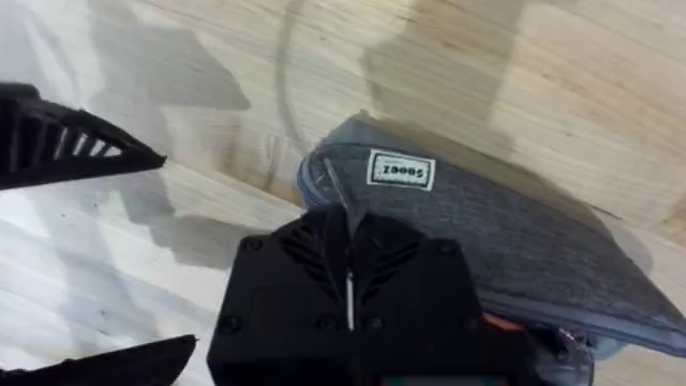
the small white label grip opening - 1.9 cm.
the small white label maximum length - 3.9 cm.
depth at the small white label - 23.0 cm.
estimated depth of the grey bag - 19.5 cm.
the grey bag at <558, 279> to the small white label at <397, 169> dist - 10.1 cm.
